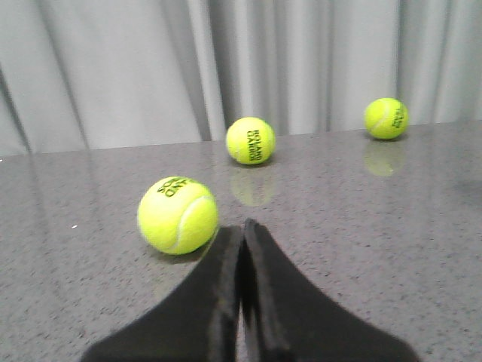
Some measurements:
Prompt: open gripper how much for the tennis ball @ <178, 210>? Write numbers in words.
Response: three inches

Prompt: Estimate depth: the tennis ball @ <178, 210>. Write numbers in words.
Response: twelve inches

